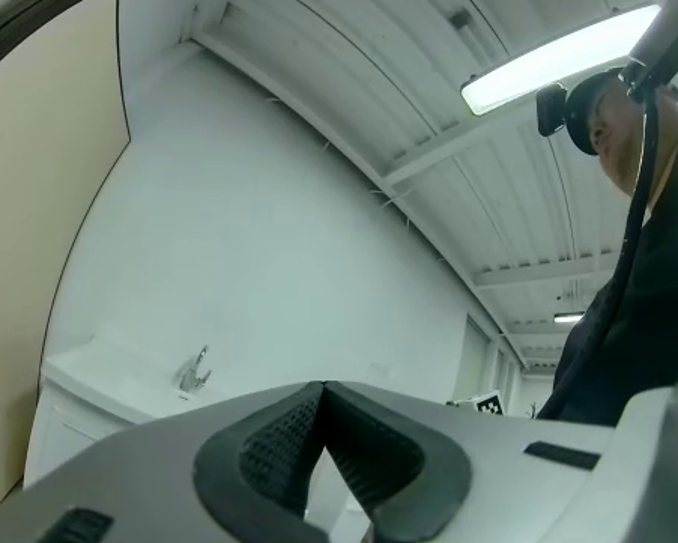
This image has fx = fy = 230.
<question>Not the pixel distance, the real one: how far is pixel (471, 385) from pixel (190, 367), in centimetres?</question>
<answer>Around 390.9 cm, point to point.</answer>
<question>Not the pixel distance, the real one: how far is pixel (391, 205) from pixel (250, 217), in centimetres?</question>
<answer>Around 146.5 cm, point to point.</answer>
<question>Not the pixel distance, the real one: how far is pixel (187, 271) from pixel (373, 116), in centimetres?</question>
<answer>Around 174.0 cm, point to point.</answer>
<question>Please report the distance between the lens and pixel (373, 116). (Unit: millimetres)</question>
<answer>Its depth is about 1614 mm.</answer>
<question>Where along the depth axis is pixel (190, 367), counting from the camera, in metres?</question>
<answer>Somewhere near 0.994 m.</answer>
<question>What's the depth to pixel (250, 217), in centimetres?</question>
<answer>133.6 cm from the camera.</answer>
